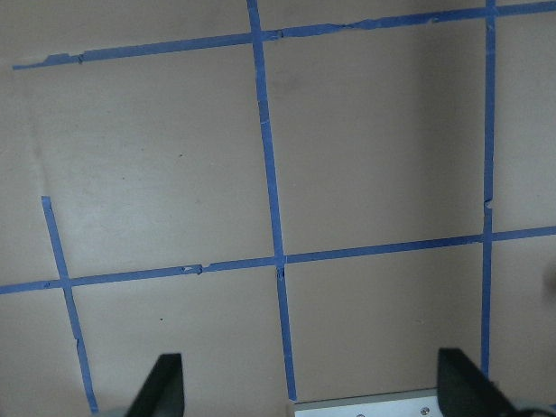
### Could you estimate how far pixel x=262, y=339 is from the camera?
503 mm

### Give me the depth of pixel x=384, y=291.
493 mm

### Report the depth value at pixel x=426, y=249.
482 mm

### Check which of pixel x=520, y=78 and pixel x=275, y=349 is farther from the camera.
Pixel x=275, y=349

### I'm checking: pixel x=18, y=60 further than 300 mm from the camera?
Yes

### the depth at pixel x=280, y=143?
450 mm

